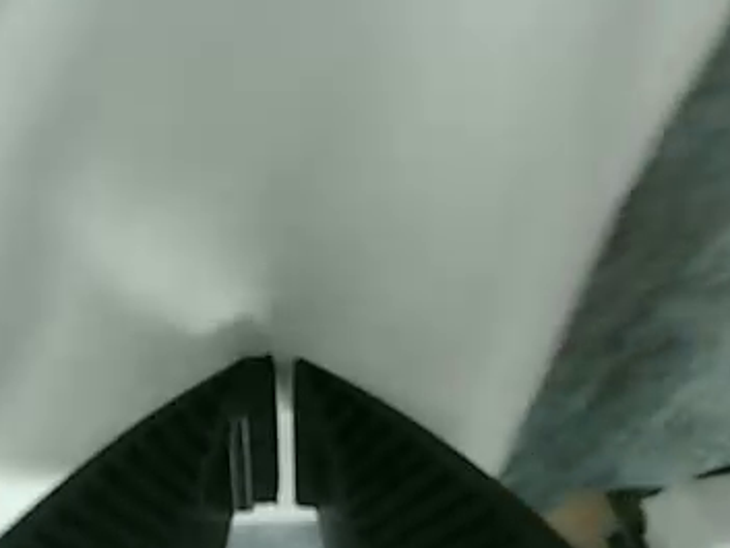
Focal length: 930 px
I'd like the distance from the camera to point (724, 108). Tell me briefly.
Point (724, 108) has a depth from the camera of 11.8 cm.
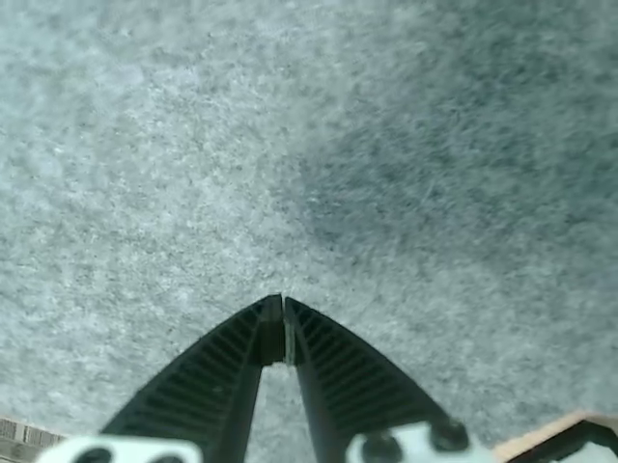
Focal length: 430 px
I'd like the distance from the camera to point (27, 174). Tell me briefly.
Point (27, 174) has a depth from the camera of 14.6 cm.
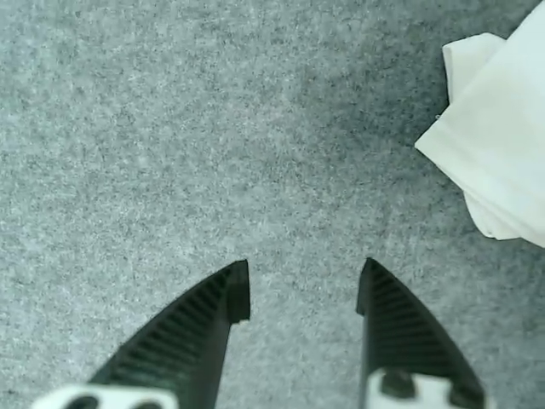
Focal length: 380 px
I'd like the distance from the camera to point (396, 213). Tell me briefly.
Point (396, 213) has a depth from the camera of 20.8 cm.
